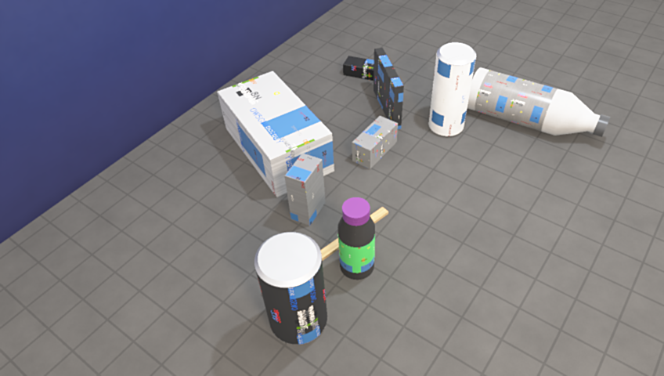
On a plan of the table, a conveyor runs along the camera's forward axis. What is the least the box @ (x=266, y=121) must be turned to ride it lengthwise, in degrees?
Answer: 28°
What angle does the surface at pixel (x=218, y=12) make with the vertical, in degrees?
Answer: 0°
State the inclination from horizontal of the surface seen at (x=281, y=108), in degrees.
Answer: 0°
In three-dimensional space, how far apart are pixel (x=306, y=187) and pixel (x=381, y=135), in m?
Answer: 0.169 metres
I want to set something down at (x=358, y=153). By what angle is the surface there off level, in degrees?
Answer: 90°
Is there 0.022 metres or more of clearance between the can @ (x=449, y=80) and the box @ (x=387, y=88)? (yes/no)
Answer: yes
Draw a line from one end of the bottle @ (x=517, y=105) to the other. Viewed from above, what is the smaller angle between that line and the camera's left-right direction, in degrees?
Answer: 32°
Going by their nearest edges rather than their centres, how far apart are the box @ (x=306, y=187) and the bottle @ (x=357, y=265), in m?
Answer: 0.067 metres
